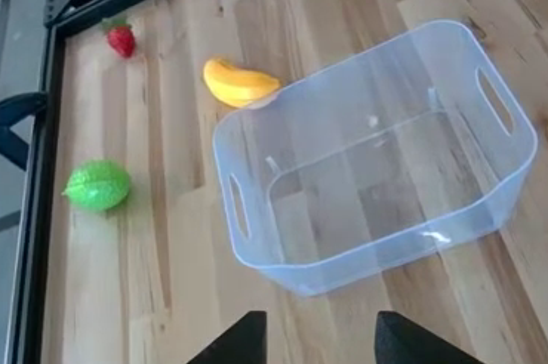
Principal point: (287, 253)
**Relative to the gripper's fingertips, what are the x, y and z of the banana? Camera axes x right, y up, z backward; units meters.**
(-0.056, 0.179, -0.349)

